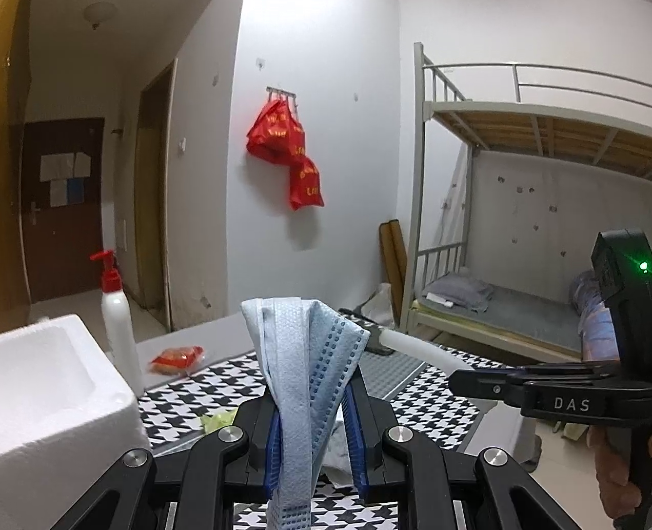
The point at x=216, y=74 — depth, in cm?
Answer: 139.1 centimetres
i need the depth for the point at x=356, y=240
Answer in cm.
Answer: 225.7 centimetres
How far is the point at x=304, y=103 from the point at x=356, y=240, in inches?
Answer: 40.5 inches
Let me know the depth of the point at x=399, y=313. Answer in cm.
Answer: 244.5 centimetres
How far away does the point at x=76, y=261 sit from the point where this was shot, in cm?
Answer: 282.3 centimetres
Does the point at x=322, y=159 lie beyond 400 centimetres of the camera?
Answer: No
